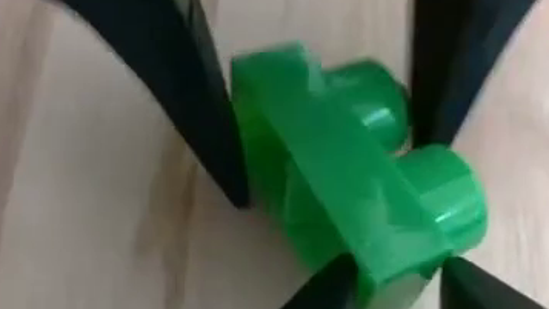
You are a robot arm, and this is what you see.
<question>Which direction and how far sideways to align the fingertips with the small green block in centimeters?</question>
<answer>left 0.6</answer>
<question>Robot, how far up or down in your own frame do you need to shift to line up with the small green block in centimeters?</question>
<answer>up 1.9</answer>
